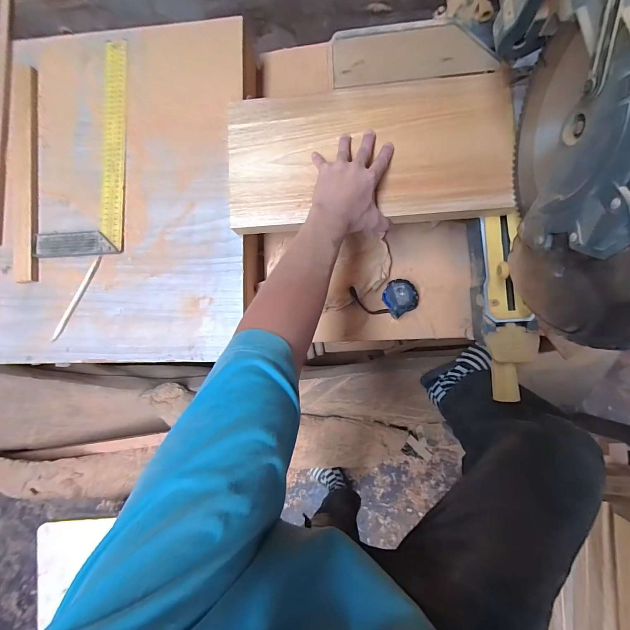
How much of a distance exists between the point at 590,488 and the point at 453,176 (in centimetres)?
45.8

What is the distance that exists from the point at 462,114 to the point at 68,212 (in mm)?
691

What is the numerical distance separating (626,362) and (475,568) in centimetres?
139.5

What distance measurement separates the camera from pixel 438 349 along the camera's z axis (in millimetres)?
1123

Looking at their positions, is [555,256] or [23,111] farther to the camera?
[23,111]

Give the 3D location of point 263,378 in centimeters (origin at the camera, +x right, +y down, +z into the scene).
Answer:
(-4.0, 5.0, 24.9)

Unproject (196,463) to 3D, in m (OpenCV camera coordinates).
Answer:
(-0.076, 0.095, 0.202)

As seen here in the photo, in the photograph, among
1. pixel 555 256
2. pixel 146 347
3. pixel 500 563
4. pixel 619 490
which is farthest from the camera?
pixel 619 490

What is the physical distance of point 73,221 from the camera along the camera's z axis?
57.5 centimetres

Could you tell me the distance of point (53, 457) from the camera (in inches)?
45.75

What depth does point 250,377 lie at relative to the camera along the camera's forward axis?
24.6 cm

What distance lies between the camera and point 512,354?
1.588ft

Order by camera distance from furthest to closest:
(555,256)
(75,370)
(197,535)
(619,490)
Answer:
(75,370), (619,490), (555,256), (197,535)

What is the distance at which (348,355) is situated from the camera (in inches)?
55.28

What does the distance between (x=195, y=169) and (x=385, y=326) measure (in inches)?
17.37

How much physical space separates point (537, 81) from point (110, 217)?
2.193 feet

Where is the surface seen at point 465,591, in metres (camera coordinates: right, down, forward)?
(0.193, 0.355, 0.405)

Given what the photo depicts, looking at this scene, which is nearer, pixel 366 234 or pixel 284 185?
pixel 284 185

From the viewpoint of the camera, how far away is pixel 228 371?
250 mm

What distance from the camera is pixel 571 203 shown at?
0.293 meters

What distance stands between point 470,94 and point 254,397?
54.4 cm

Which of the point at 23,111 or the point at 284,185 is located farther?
the point at 23,111

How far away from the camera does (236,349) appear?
26.3cm
